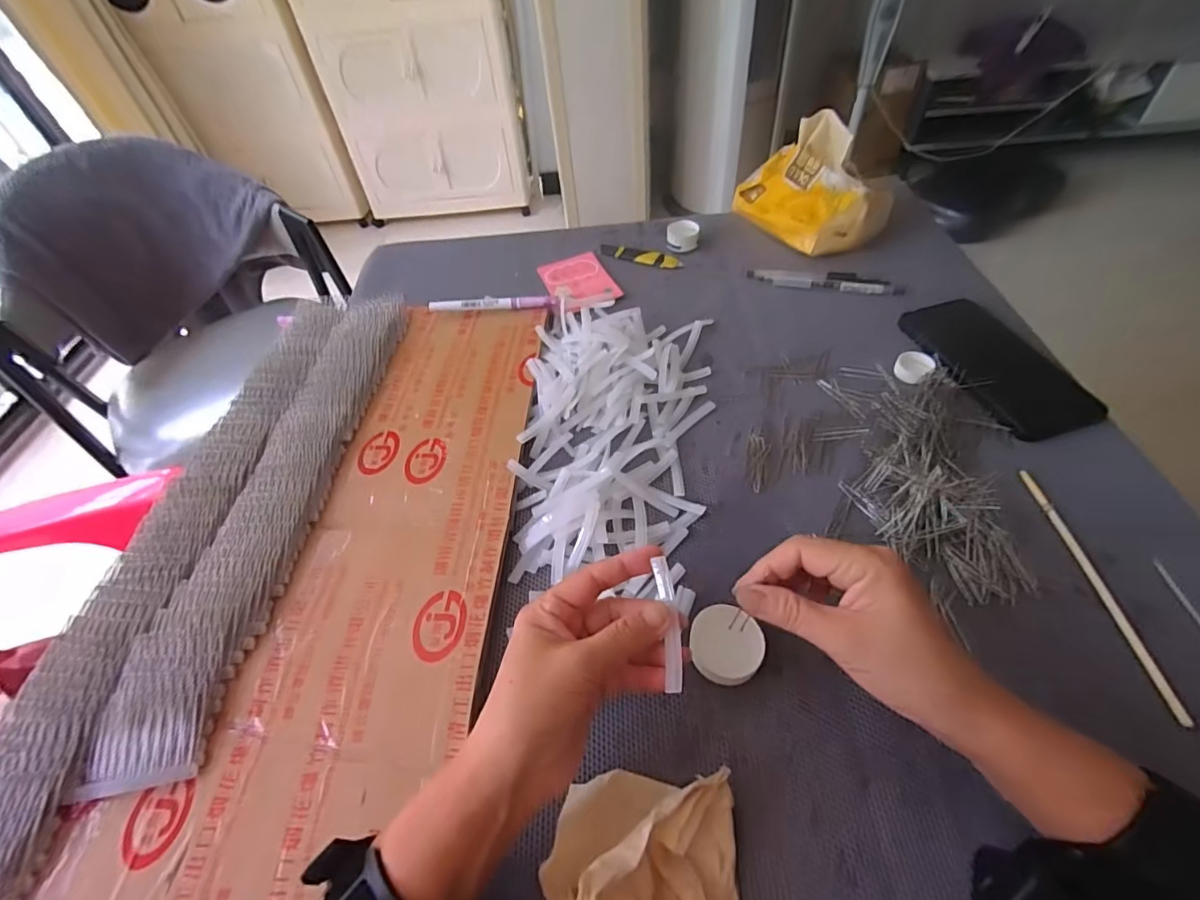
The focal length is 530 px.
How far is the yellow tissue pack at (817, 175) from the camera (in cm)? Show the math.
Opposite edges: (832, 109), (734, 212)
Physical size across the view ≈ 15.9 cm
Size in the image = √((832 − 734)² + (212 − 109)²) = 142 px
Depth = focal length × physical size ÷ size in the image = 530 × 15.9 ÷ 142 = 59.3 cm
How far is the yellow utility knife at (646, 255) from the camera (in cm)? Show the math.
Opposite edges: (600, 248), (682, 264)
Physical size across the view ≈ 9.9 cm
Size in the image = √((682 − 600)² + (264 − 248)²) = 84 px
Depth = focal length × physical size ÷ size in the image = 530 × 9.9 ÷ 84 = 62.5 cm
